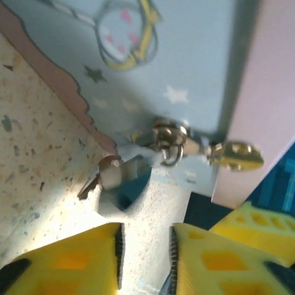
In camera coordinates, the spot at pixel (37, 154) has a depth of 8 cm.
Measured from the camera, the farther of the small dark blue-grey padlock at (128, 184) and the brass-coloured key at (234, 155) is the small dark blue-grey padlock.
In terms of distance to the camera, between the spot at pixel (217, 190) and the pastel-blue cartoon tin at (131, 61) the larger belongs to the spot at pixel (217, 190).
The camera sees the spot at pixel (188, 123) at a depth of 7 cm.
